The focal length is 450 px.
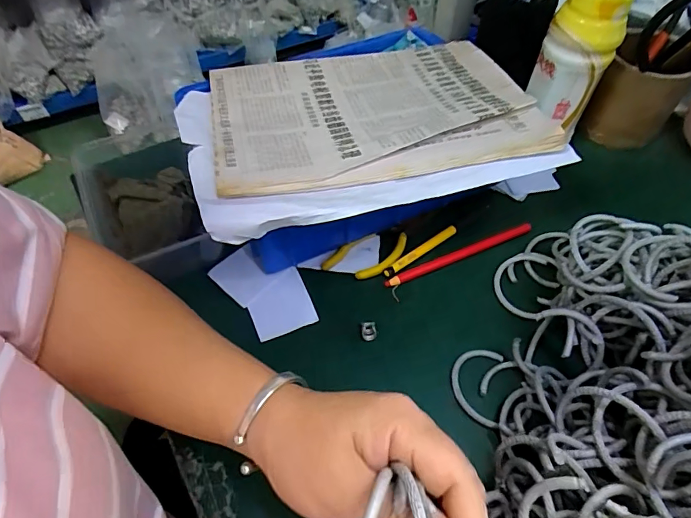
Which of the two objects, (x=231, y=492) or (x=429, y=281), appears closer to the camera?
(x=231, y=492)

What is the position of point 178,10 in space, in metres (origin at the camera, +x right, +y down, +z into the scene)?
(-0.775, -1.155, 2.088)

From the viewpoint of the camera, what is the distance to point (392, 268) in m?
0.408

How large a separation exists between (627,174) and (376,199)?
1.197ft

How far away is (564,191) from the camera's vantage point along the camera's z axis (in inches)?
19.16

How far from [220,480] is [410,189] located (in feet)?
0.801

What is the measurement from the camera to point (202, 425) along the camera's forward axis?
239 millimetres

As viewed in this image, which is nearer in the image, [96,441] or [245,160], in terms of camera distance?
[96,441]

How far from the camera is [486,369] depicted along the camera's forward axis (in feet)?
1.181

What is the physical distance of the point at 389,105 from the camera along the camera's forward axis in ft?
1.313

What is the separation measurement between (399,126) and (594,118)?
26.8cm

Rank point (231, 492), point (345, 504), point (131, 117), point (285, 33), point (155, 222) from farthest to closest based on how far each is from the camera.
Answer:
1. point (285, 33)
2. point (131, 117)
3. point (155, 222)
4. point (231, 492)
5. point (345, 504)

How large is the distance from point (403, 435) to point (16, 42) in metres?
2.230

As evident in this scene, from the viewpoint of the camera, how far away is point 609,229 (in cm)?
35.3

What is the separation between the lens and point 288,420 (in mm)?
210

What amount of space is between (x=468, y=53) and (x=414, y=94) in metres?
0.094

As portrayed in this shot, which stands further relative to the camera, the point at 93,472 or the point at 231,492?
the point at 231,492

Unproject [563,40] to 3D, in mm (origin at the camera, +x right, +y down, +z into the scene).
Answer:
(207, -208, 426)

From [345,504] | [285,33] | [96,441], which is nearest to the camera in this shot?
[345,504]

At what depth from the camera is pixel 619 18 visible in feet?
1.294

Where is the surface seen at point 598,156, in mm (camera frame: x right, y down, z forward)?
(295, -120, 524)

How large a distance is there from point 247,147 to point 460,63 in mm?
237

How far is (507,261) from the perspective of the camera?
41.7cm
